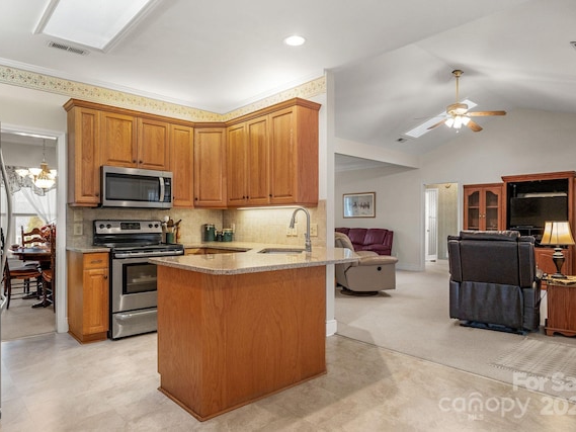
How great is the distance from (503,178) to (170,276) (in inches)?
281

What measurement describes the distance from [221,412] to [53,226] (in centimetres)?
485

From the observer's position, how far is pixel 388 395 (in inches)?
98.7

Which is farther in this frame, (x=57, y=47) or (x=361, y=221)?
(x=361, y=221)

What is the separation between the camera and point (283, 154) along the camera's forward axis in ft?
13.1

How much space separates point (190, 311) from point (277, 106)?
8.19 ft

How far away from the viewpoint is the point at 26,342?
3.72 metres

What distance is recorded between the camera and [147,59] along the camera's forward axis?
3.68m

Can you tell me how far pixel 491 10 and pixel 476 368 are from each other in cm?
272

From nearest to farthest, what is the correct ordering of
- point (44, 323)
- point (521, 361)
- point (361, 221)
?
point (521, 361)
point (44, 323)
point (361, 221)

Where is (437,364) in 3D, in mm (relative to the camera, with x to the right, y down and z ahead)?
(1221, 1212, 3046)

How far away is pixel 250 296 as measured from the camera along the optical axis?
2.42 metres

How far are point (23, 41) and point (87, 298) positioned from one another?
239 centimetres

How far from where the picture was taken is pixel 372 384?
2.66 meters

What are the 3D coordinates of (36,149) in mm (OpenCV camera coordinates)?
(-4676, -1245, 7088)

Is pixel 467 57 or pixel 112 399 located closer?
pixel 112 399

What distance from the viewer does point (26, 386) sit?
8.88 feet

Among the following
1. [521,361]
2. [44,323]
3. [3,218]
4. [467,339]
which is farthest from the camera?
[3,218]

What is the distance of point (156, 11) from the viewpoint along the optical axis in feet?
9.18

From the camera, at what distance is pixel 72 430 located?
2130mm

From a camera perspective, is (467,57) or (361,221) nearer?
(467,57)

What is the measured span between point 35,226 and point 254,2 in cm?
657

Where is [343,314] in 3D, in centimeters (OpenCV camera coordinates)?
(70, 124, 473)
